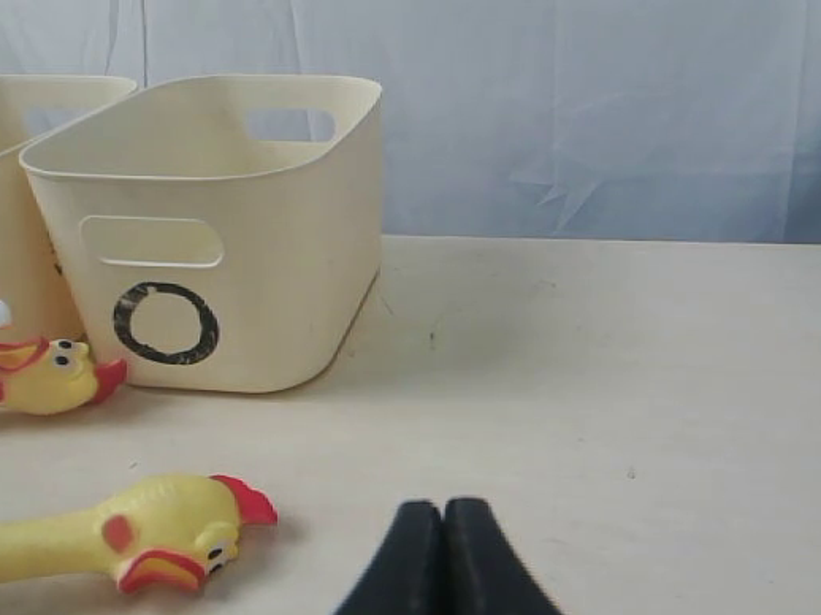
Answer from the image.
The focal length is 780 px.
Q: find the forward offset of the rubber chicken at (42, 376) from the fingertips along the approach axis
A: 32 centimeters.
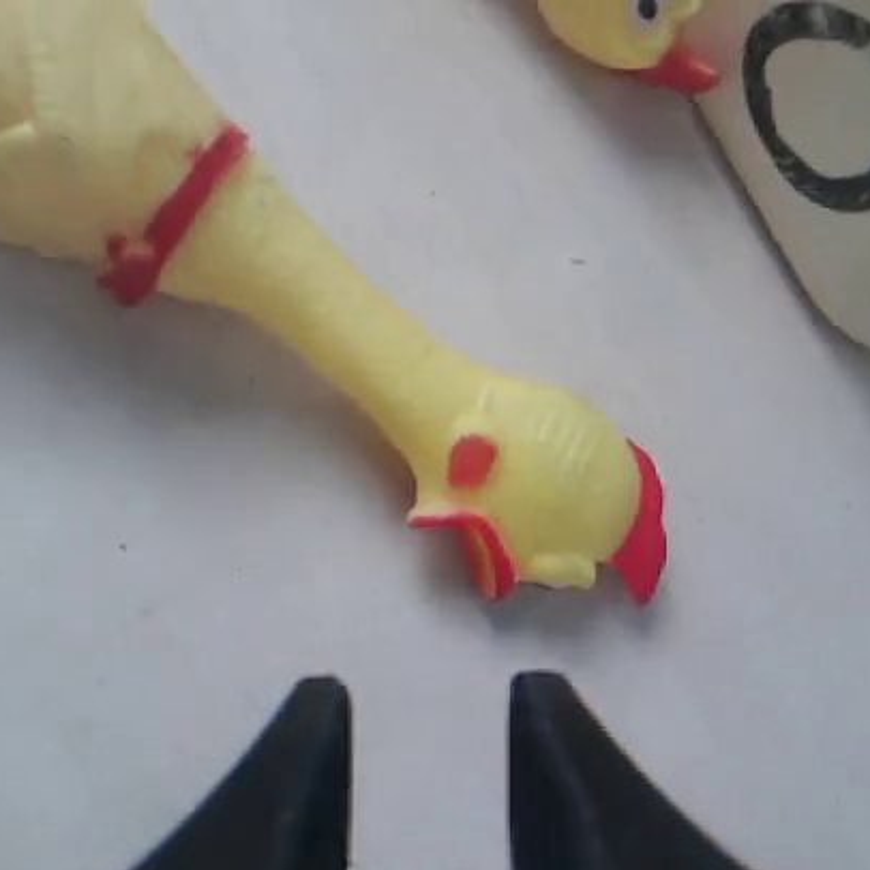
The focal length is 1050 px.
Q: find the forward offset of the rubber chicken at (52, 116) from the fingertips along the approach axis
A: 13 centimeters.
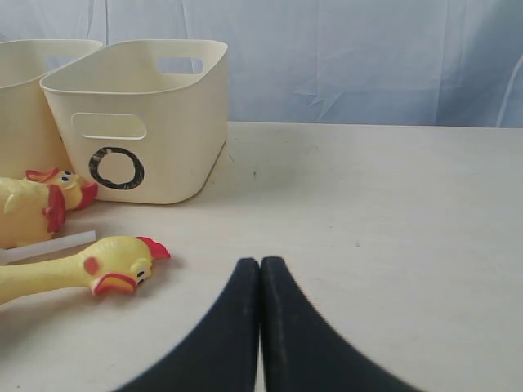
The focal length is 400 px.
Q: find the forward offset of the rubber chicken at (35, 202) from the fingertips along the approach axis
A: 28 centimeters.
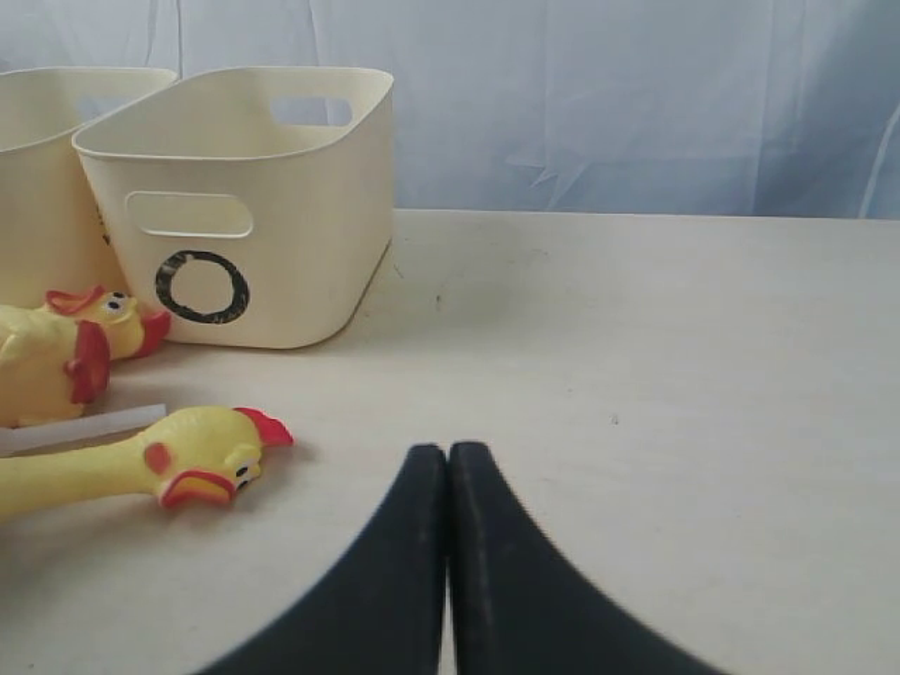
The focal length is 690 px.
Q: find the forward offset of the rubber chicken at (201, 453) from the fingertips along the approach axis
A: 20 centimeters.
